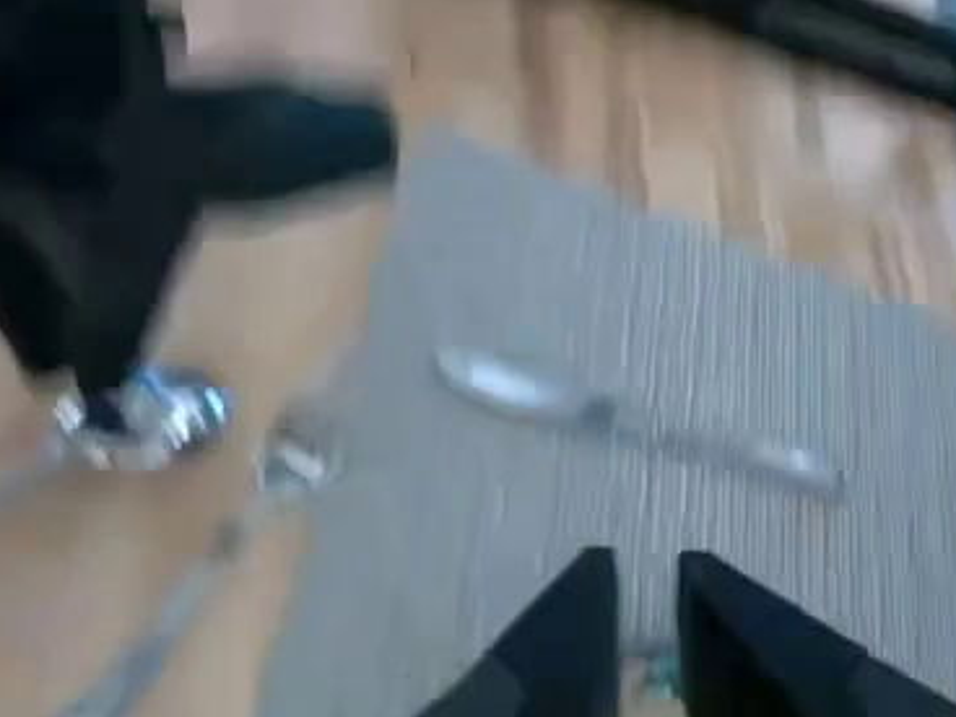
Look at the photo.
Comparing the placemat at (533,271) with the knife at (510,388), the fingertips are nearer to the knife.
